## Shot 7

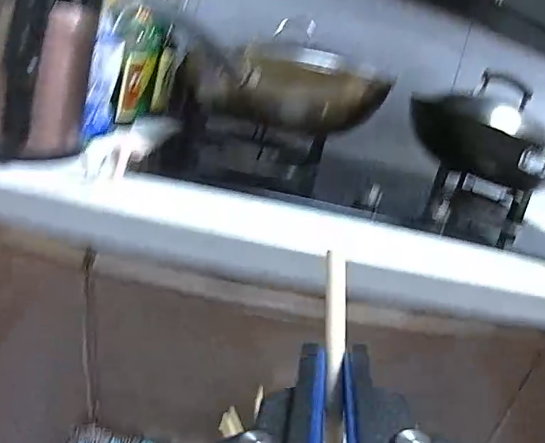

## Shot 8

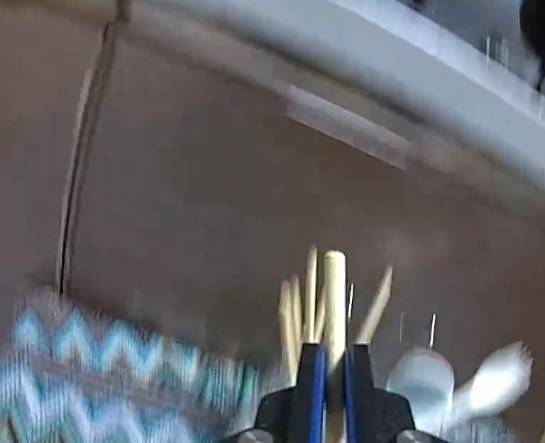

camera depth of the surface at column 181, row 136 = 31.3 cm
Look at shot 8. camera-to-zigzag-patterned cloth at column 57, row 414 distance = 30.1 cm
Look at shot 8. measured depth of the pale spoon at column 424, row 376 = 31.8 cm
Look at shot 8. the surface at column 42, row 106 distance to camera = 30.2 cm
